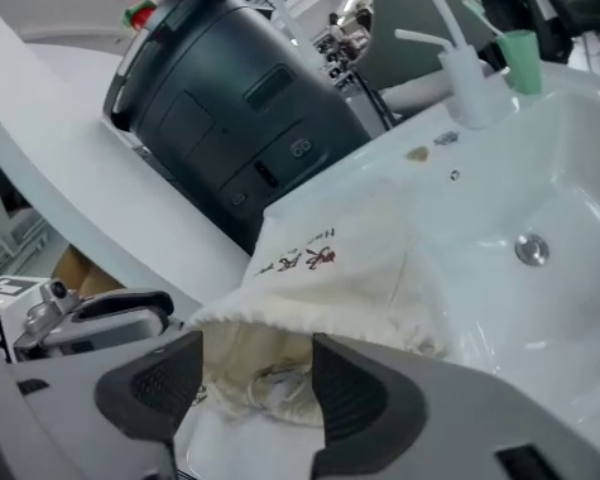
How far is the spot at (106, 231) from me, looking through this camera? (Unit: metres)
0.268 m

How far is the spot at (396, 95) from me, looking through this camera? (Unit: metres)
0.519 m

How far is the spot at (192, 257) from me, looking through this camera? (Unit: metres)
0.438 m

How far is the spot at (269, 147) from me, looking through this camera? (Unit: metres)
0.458 m

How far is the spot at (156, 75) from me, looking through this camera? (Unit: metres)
0.305 m

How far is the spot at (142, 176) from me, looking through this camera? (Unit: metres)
0.382 m

